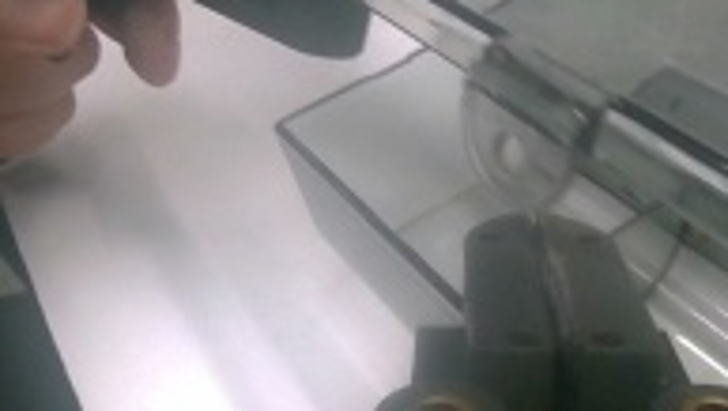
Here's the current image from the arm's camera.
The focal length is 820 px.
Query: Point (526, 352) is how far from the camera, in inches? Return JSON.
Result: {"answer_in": 3.0}
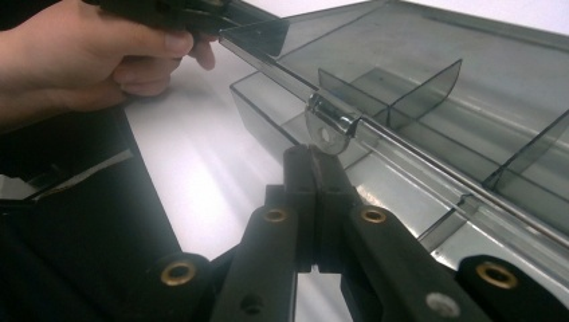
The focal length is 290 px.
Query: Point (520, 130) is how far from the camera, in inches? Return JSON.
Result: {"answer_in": 6.2}
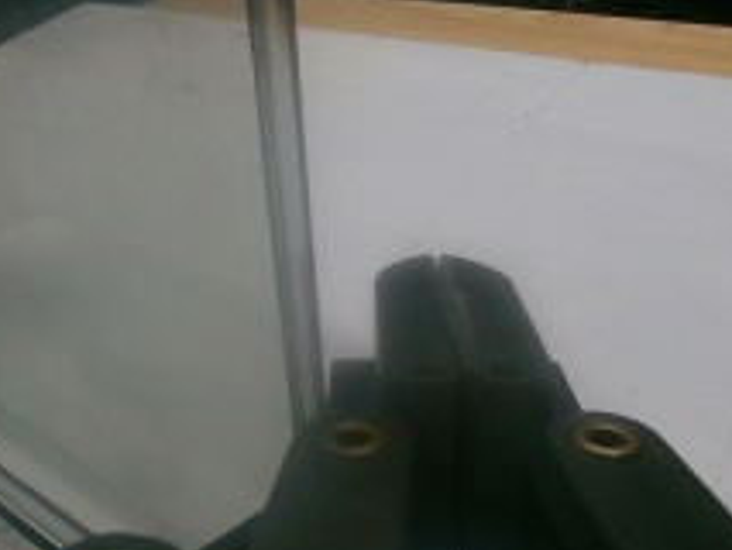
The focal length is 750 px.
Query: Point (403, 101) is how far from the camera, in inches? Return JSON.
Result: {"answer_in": 14.1}
